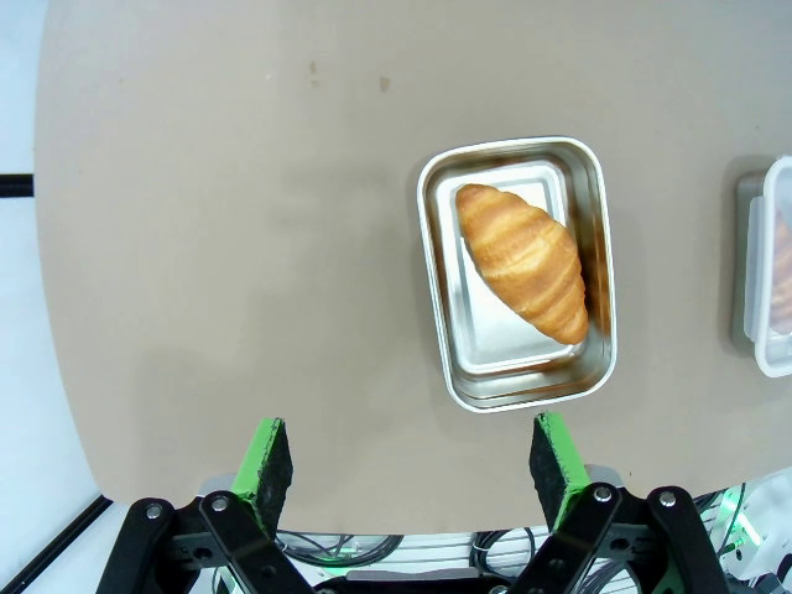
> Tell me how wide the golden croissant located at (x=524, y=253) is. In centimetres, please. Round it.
about 7 cm
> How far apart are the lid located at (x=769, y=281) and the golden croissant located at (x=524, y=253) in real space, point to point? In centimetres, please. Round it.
about 22 cm
